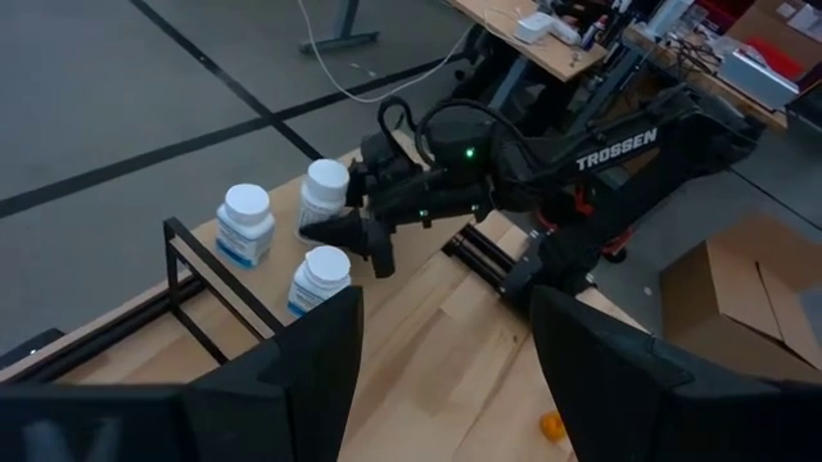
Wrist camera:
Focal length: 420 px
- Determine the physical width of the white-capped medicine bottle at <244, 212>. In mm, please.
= 53
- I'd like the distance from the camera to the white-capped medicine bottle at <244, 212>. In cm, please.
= 38.1
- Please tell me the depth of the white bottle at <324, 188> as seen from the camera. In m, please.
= 0.424
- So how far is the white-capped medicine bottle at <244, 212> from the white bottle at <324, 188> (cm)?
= 8.2
